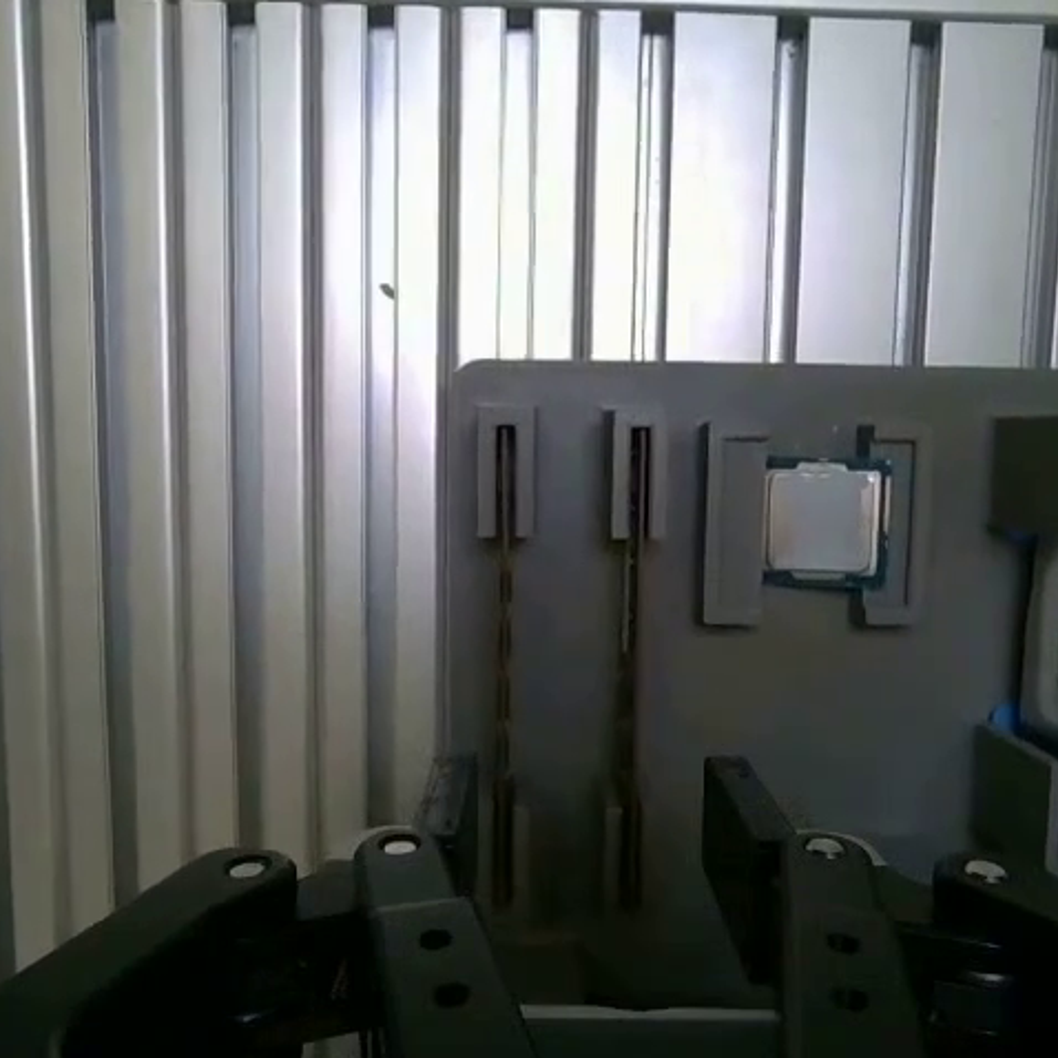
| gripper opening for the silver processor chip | 3.3 centimeters |
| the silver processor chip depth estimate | 25.0 centimeters |
